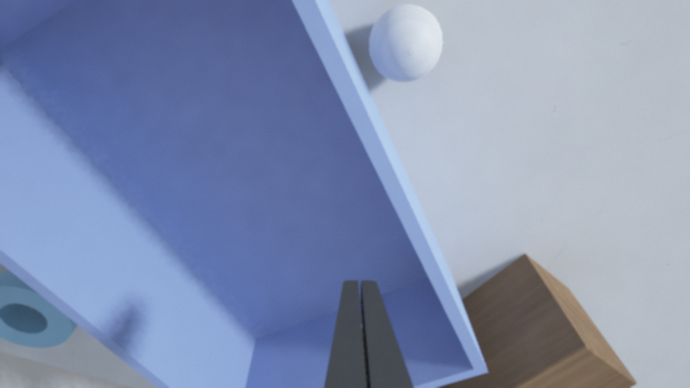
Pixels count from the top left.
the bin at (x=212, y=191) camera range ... 10 in.
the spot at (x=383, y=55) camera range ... 7 in.
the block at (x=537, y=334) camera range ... 9 in.
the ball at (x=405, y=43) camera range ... 7 in.
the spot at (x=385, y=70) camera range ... 7 in.
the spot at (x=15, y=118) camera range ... 8 in.
